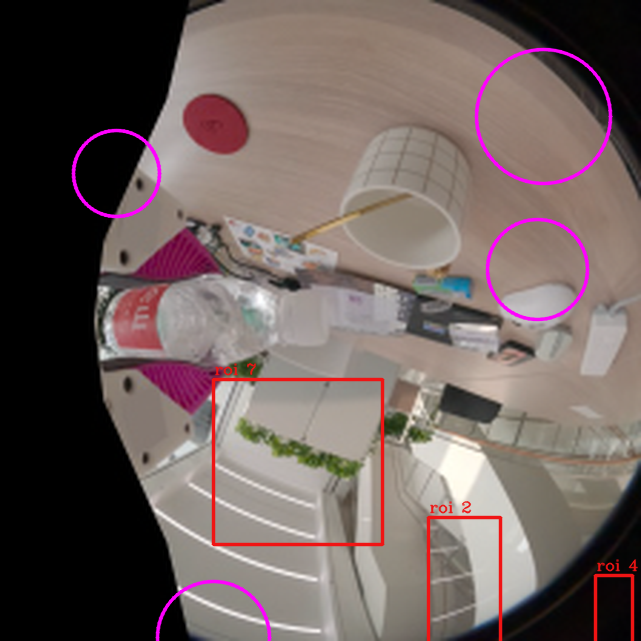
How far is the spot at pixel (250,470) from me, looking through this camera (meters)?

7.05

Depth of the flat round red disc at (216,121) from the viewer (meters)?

0.17

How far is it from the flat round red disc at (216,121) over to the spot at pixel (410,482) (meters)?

6.25

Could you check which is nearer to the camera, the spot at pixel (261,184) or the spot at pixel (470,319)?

spot at pixel (261,184)

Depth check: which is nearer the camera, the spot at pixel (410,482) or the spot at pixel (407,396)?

spot at pixel (407,396)

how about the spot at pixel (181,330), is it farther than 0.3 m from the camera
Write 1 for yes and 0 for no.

0

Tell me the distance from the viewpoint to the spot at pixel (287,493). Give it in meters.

6.94

